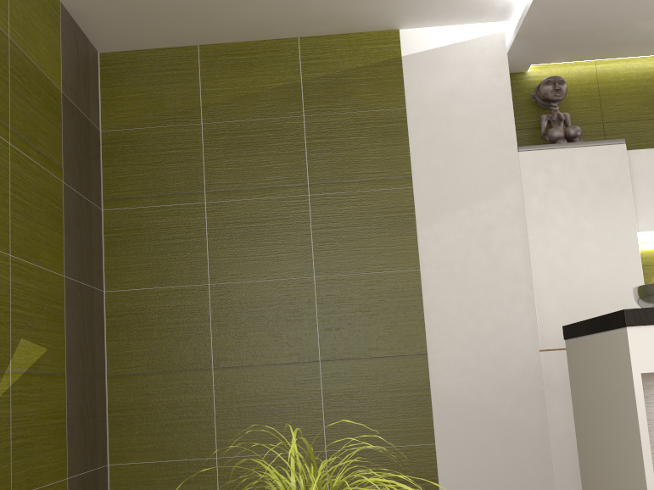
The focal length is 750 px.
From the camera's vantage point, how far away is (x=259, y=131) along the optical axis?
384 centimetres

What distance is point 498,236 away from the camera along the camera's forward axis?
3.71 metres

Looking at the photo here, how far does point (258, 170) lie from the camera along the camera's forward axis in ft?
12.5

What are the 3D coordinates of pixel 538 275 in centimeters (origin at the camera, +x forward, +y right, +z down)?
(367, 103, 15)

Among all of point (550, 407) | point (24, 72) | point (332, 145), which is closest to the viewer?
point (24, 72)

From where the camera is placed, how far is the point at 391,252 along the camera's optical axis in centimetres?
371

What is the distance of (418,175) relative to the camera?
12.4ft

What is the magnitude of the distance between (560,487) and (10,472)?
2.40 m

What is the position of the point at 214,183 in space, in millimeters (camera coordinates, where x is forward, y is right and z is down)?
(3795, -568, -309)

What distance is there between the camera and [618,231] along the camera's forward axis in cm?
370

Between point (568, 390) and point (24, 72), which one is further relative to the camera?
point (568, 390)

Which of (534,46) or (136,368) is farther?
(534,46)

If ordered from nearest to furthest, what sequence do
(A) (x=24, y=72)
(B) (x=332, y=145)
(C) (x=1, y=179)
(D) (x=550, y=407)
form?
(C) (x=1, y=179) → (A) (x=24, y=72) → (D) (x=550, y=407) → (B) (x=332, y=145)

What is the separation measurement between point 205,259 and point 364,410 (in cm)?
107

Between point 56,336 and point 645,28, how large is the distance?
323cm

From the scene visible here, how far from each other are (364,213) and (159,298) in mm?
1096

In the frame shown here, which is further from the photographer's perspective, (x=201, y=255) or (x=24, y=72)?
(x=201, y=255)

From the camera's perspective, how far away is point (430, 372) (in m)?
3.60

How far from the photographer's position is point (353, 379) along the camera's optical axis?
3596 millimetres

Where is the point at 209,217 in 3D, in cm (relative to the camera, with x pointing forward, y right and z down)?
(376, -59, -14)

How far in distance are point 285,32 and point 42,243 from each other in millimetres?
1670

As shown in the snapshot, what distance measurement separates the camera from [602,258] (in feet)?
12.1

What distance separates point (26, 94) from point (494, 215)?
7.19 ft
